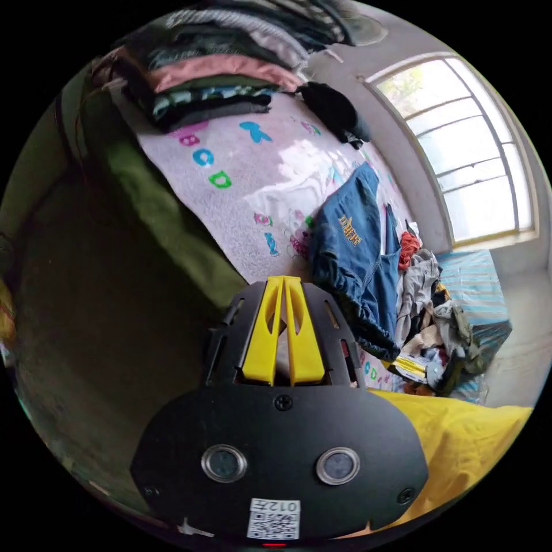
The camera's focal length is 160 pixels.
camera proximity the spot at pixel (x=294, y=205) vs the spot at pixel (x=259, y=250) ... the spot at pixel (x=259, y=250)
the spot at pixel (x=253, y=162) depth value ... 31.0 cm
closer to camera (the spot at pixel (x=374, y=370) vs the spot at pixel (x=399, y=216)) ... the spot at pixel (x=374, y=370)
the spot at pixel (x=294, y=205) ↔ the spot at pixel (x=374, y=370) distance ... 61.5 cm
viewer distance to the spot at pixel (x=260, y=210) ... 30.2 cm
